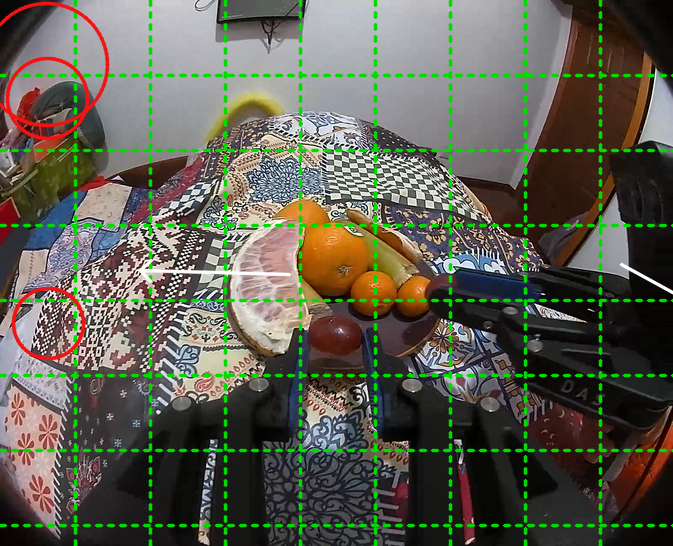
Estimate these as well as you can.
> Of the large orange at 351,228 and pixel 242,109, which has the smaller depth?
The large orange at 351,228
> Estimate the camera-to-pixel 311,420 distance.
151mm
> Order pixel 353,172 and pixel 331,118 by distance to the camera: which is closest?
Pixel 353,172
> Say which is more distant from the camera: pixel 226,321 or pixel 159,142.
Pixel 159,142
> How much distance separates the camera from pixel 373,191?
373mm
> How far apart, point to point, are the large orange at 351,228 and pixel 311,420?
149mm
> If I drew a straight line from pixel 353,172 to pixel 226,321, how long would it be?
345mm
